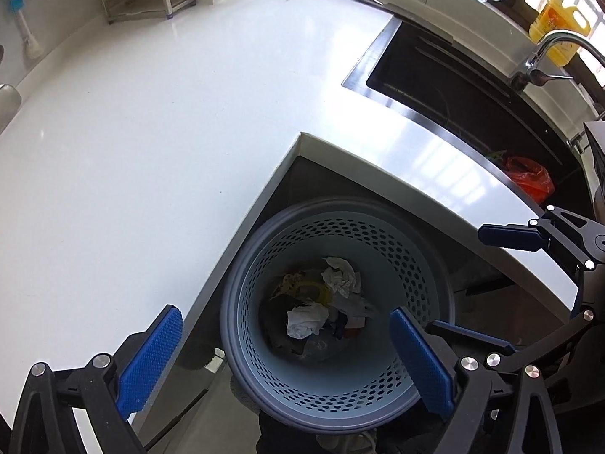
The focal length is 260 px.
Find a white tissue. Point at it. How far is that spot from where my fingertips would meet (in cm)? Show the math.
Where the fingertips would meet: at (285, 302), depth ~ 13.1 cm
White tissue: at (306, 319), depth ~ 38.6 cm
Ahead = object depth - fingertip depth = 38.6 - 13.1 = 25.5 cm
Right of the fingertips ~ 3.2 cm
Down from the fingertips ~ 9.6 cm
Straight-line distance = sqrt(ahead**2 + right**2 + down**2) = sqrt(25.5**2 + 3.2**2 + 9.6**2) = 27.4 cm
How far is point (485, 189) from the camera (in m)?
0.23
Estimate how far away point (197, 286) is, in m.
0.18
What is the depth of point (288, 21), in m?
0.32
